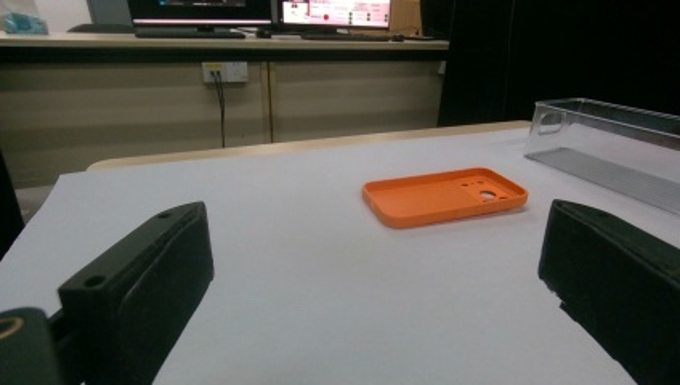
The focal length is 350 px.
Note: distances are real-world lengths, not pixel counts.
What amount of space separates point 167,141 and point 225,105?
275 mm

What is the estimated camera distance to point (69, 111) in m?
1.222

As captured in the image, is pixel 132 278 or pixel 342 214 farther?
pixel 342 214

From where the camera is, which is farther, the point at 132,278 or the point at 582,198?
the point at 582,198

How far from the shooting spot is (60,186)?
0.354 m

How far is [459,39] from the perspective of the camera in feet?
4.456

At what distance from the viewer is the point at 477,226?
1.006 ft

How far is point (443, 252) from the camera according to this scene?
0.890ft

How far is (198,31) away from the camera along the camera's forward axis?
1.621m

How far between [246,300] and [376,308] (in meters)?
0.082

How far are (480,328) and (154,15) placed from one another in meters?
1.833

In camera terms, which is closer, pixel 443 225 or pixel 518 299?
pixel 518 299

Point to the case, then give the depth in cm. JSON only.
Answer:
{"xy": [445, 194], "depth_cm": 35.4}

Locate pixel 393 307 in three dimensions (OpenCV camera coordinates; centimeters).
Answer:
(3.3, 7.2, 21.8)

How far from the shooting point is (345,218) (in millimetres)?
312

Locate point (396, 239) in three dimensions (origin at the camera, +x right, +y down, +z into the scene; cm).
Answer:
(4.6, 3.8, 28.5)

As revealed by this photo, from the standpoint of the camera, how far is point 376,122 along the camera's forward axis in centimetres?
182.3

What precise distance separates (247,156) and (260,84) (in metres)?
1.145
